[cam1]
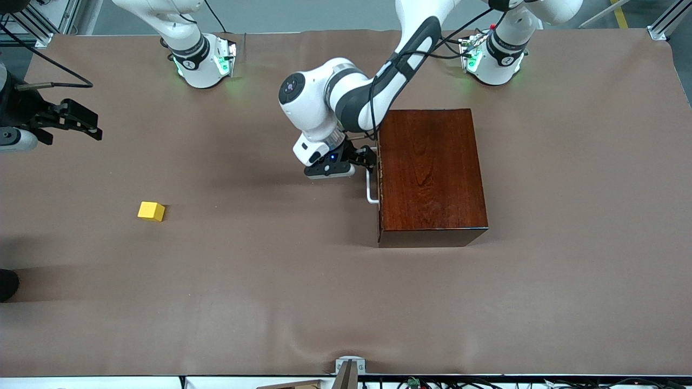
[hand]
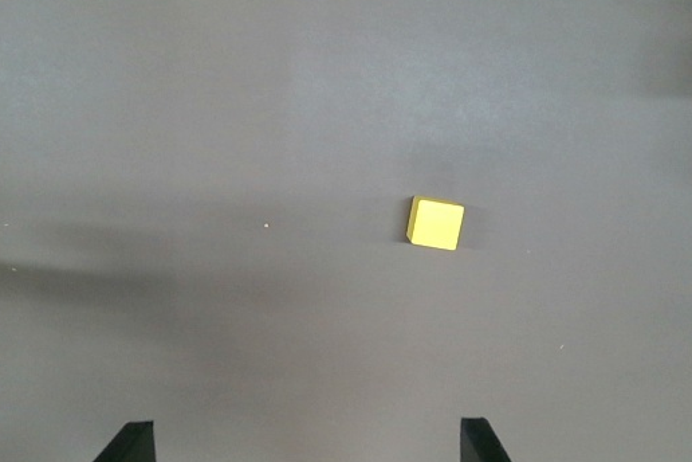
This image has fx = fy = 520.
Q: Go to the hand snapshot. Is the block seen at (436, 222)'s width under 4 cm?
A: No.
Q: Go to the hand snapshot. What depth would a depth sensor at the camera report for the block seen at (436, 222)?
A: Around 56.1 cm.
